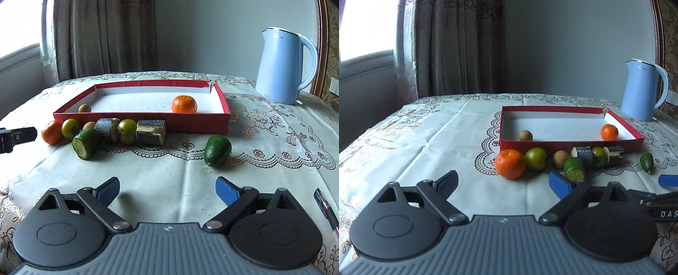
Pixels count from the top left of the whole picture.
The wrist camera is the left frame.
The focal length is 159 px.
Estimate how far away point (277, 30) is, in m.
0.28
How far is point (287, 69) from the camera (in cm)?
32.0
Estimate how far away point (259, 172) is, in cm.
17.2
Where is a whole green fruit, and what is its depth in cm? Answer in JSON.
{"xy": [217, 150], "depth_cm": 17.2}
